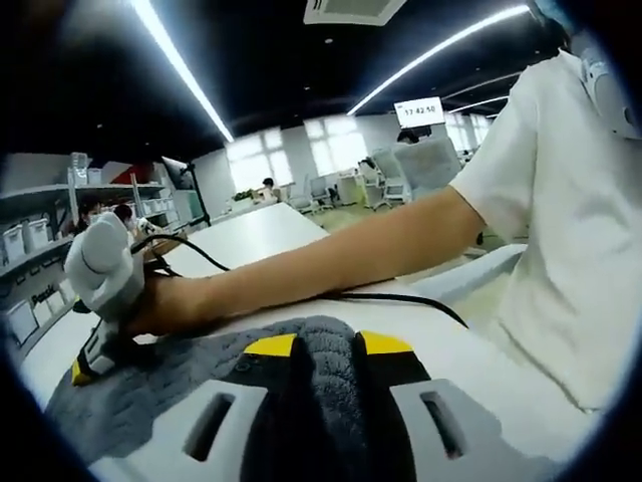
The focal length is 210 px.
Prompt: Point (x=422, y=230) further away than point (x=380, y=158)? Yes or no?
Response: no

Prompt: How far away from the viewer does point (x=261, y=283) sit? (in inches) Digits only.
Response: 7.0

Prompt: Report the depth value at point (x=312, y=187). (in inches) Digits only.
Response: 204.9

